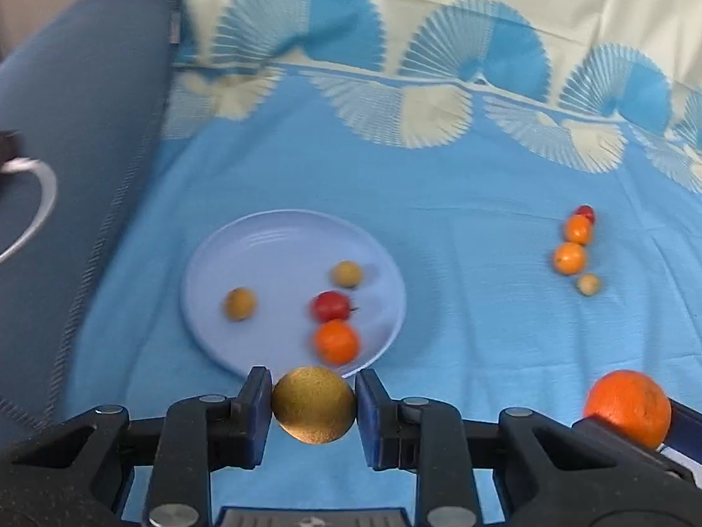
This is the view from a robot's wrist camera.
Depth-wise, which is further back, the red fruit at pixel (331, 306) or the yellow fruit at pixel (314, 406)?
the red fruit
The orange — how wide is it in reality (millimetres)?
35 mm
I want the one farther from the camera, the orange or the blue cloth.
the blue cloth
